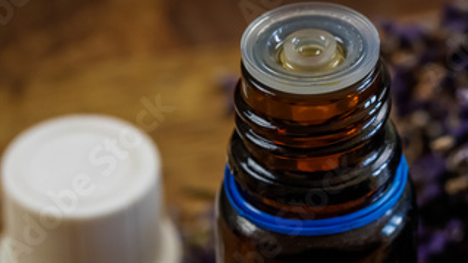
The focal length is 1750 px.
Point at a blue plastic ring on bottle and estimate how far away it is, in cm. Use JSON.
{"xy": [317, 224], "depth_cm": 20.5}
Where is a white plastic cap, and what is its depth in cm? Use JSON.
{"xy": [82, 229], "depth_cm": 24.6}
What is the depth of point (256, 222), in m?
0.208
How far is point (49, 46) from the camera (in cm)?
29.5
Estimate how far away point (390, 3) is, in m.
0.304
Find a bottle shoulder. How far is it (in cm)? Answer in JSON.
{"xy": [339, 240], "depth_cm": 20.6}
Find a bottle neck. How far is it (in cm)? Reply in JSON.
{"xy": [314, 147], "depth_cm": 19.9}
